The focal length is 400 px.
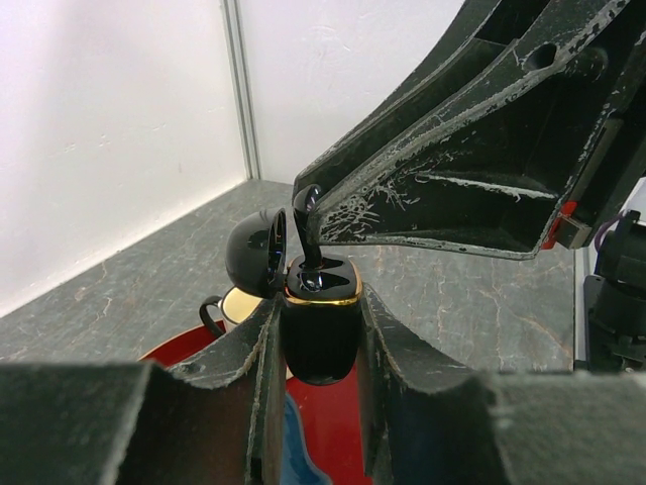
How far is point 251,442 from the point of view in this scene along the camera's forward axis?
0.068m

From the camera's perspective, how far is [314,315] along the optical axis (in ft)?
0.353

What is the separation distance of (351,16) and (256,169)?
0.428m

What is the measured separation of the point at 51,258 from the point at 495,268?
69.9 centimetres

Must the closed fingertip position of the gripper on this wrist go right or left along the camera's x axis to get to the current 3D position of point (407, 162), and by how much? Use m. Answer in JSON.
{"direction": "right", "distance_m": 0.025}

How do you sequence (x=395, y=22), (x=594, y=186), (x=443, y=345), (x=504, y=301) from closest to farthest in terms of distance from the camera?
(x=594, y=186)
(x=443, y=345)
(x=504, y=301)
(x=395, y=22)

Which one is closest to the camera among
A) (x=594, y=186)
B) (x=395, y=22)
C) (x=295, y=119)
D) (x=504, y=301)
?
(x=594, y=186)

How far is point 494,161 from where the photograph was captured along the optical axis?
0.129 meters

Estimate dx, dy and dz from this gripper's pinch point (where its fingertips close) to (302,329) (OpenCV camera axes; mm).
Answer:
(-6, 5, -39)

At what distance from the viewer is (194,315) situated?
53.6 centimetres

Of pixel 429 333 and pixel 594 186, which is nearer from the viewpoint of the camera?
pixel 594 186

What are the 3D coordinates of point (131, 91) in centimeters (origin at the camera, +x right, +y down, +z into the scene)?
(-34.9, -26.9, 69.2)

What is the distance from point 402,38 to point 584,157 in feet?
2.264

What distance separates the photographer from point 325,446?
0.361 meters

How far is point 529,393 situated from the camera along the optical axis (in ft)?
0.107

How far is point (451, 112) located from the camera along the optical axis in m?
0.115

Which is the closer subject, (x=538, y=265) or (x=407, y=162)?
(x=407, y=162)

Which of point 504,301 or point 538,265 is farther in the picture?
point 538,265

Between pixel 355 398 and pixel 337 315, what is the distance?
1.079ft

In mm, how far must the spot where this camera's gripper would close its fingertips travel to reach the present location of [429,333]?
371

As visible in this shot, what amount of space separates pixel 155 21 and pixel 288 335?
79.0cm

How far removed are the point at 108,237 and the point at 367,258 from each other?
1.534 feet

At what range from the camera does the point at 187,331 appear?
46.4 cm

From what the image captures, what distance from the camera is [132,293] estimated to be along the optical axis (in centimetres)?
58.5

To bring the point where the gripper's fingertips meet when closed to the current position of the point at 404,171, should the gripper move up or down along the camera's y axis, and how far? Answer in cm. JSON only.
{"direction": "up", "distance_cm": 4.1}

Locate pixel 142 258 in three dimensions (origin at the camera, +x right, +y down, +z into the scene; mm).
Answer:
(-318, 24, 672)

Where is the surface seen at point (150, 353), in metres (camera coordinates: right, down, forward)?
(-0.199, 0.122, 0.440)
